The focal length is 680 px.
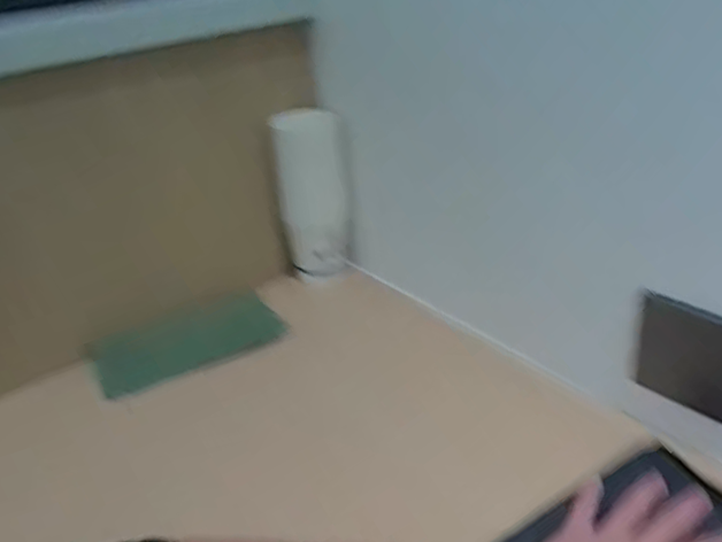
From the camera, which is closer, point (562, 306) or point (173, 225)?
point (173, 225)

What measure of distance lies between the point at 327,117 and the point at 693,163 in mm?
750

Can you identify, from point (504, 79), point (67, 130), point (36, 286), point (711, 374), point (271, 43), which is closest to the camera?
point (711, 374)

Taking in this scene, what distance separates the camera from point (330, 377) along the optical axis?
744mm

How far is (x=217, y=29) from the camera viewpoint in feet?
2.106

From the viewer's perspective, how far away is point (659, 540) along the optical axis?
0.441 meters

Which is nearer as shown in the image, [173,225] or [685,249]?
[173,225]

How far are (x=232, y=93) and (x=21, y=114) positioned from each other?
8.59 inches

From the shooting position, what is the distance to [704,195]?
1211 millimetres

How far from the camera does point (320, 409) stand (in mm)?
740

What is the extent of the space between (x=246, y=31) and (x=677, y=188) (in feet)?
2.883

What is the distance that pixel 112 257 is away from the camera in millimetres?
835

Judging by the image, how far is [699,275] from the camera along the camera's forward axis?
4.162ft

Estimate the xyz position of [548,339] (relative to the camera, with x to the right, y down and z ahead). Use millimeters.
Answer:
(339, 123, 1222)

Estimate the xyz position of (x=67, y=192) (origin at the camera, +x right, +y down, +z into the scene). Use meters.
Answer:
(-0.299, -0.080, 0.689)

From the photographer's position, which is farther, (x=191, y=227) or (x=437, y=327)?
(x=191, y=227)

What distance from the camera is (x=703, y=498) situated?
0.479 m

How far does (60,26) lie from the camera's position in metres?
0.554

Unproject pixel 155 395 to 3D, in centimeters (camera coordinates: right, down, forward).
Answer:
(-19.3, 11.8, 63.9)

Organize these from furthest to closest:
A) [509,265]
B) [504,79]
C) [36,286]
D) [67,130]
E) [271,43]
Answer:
[509,265] → [504,79] → [36,286] → [271,43] → [67,130]

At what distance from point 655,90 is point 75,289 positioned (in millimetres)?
972

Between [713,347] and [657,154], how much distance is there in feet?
2.636

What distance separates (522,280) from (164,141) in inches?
27.40
